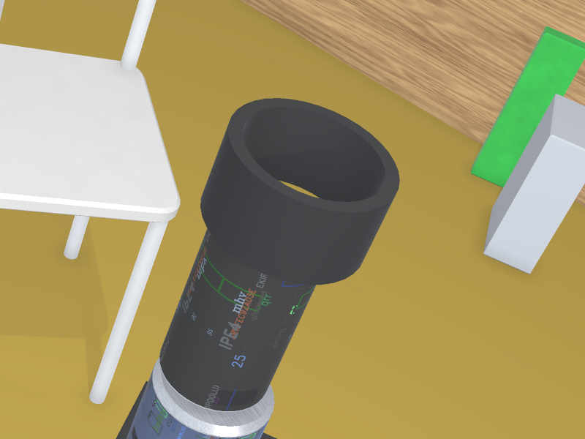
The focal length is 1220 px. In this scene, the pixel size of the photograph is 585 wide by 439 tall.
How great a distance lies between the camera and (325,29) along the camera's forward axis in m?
3.456

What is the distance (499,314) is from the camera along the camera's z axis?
2.791 metres

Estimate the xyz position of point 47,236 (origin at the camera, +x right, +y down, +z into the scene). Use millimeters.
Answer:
(-497, 35, 2478)

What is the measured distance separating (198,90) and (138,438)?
2.428 m

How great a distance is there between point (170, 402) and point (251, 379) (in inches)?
1.94

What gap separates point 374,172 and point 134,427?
22.0cm

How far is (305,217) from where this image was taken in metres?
0.581

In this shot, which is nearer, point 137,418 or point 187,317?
point 187,317

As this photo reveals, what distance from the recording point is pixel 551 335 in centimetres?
279.7

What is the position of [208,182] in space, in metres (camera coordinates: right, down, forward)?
(-0.043, -0.019, 0.623)

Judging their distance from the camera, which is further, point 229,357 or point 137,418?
point 137,418

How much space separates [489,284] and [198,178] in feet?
2.374

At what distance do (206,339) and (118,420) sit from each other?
1.557 m

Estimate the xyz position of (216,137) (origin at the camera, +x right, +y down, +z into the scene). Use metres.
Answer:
(-0.185, -0.199, 2.961)

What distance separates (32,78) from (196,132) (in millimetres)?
905

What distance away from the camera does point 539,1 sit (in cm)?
312.8

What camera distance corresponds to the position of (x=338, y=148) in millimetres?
651

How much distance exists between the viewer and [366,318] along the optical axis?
261.9 centimetres

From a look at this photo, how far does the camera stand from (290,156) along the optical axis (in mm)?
661

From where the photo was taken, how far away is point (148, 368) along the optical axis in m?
2.289

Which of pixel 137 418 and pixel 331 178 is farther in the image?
pixel 137 418
